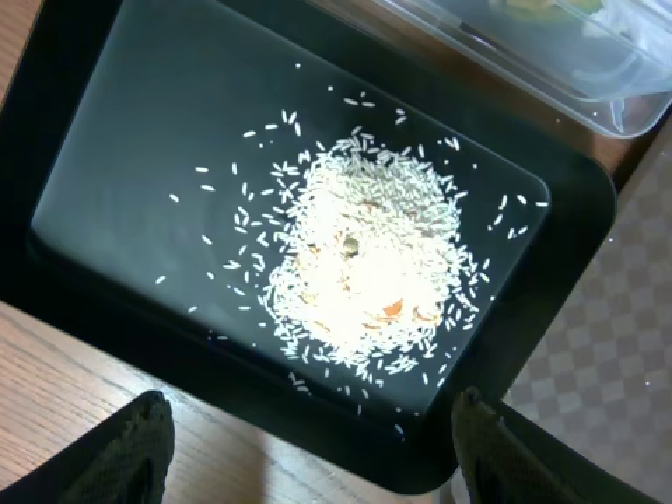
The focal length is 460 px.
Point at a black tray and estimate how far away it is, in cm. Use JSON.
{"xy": [73, 231], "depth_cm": 25.1}
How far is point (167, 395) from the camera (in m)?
0.269
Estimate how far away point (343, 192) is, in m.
0.241
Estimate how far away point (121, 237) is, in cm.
25.0
